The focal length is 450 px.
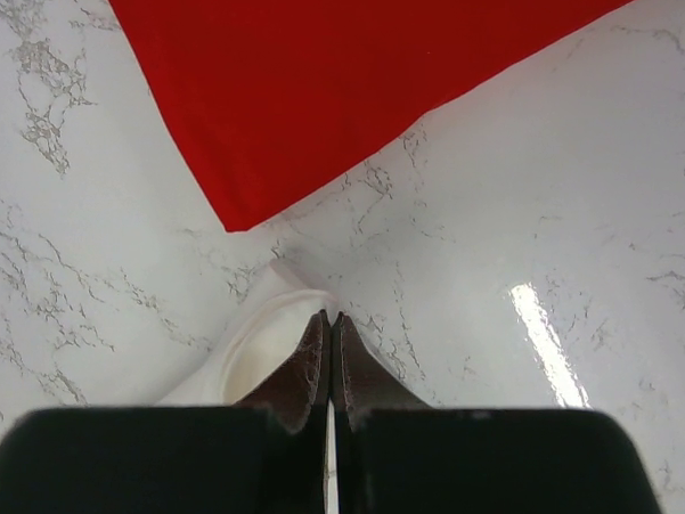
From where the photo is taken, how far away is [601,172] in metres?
0.209

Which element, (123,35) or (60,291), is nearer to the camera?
(123,35)

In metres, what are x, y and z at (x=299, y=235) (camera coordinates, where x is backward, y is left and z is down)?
(-0.254, 0.025, -0.012)

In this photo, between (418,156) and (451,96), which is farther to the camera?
(418,156)

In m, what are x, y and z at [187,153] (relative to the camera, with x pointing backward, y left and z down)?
(-0.235, 0.082, -0.055)

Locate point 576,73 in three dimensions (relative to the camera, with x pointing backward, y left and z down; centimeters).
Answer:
(-20.9, -10.9, -8.6)

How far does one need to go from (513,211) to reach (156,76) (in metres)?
0.198

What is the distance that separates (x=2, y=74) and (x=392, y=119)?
0.282m

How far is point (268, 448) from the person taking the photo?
0.121 ft

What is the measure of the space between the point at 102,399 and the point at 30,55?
0.786 ft

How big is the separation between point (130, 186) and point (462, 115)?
0.206 m

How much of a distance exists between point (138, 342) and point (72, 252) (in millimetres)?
79

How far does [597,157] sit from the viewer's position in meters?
0.209

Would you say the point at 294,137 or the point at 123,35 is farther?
the point at 123,35

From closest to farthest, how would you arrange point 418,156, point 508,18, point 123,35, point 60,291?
point 508,18 → point 418,156 → point 123,35 → point 60,291

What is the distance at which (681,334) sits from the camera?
0.674ft

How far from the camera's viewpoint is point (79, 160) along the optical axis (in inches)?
11.56

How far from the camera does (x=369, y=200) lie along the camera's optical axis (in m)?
0.241

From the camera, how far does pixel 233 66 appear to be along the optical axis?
0.227 meters

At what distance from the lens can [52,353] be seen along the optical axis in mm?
314

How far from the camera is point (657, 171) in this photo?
0.666ft

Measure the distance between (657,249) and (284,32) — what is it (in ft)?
0.674

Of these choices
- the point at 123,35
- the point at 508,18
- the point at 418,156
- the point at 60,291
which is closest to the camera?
the point at 508,18
